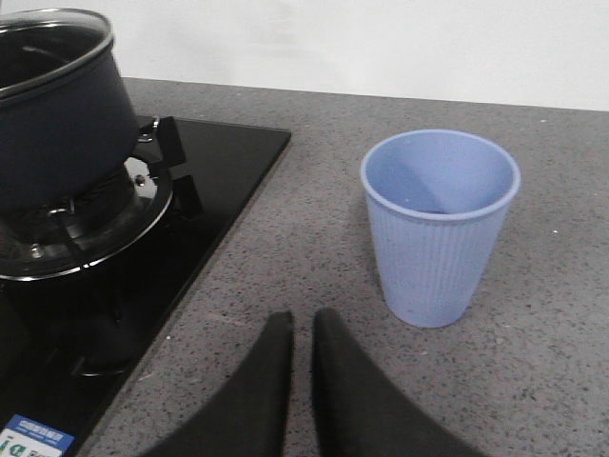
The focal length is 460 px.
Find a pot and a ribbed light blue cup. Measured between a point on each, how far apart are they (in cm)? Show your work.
Pot: at (68, 123), depth ~ 31.4 cm
Ribbed light blue cup: at (441, 186), depth ~ 29.7 cm
Difference across the image ~ 24.8 cm
Depth difference = 31.4 - 29.7 = 1.7 cm
Straight-line distance = sqrt(difference across the image**2 + depth difference**2) = sqrt(24.8**2 + 1.7**2) = 24.9 cm
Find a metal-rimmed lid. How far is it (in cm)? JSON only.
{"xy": [45, 43], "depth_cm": 37.2}
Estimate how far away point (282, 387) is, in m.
0.08
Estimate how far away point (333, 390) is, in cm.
7.9
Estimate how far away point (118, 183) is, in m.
0.40
